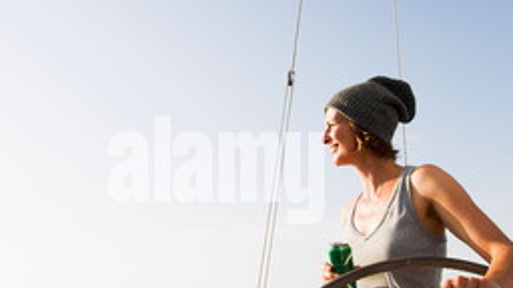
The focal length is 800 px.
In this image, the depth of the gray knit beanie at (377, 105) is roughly 2.13 metres.
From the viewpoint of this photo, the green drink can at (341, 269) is 1.98 metres away.
